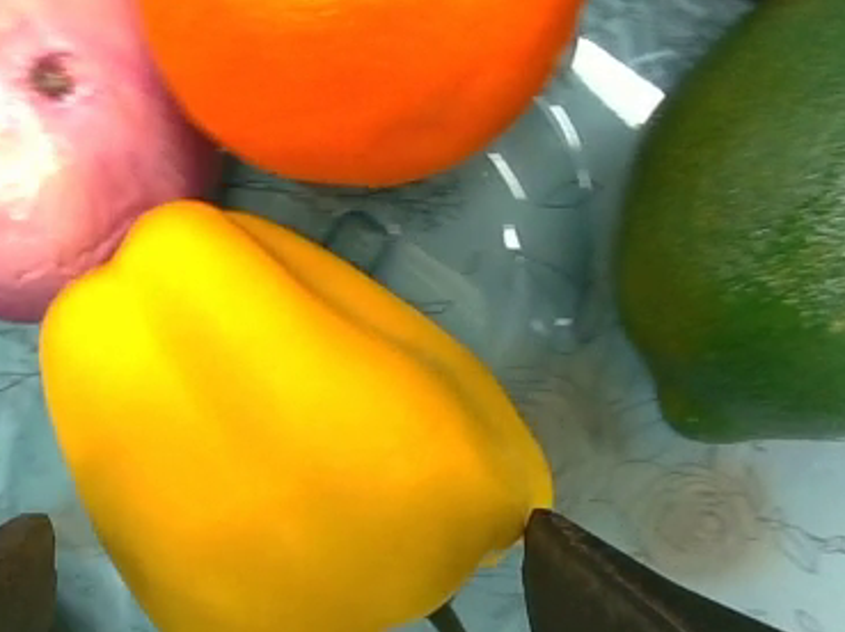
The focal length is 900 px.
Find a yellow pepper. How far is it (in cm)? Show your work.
Position in the image: (298, 463)
Endpoints: (107, 263), (425, 615)
Size in the image = √((425 − 107)² + (615 − 263)²) = 474 px
Physical size ≈ 7.6 cm
Distance from the camera = focal length × physical size ÷ size in the image = 900 × 7.6 ÷ 474 = 14.4 cm
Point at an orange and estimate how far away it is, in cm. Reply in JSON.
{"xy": [353, 17], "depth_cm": 12.3}
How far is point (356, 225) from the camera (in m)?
0.205
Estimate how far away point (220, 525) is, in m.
0.141
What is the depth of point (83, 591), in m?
0.248
